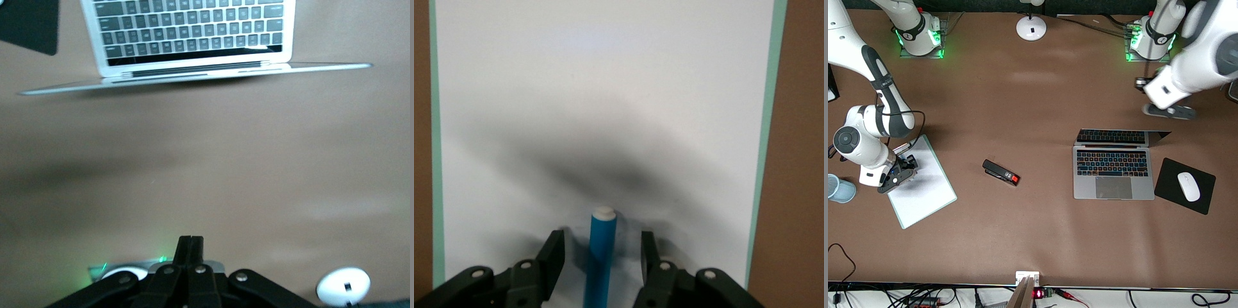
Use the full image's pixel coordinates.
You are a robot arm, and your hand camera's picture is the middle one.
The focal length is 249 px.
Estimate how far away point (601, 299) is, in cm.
16.4
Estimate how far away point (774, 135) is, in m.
0.163
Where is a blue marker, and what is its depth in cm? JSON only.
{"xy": [601, 257], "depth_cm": 15.9}
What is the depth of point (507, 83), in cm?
15.9
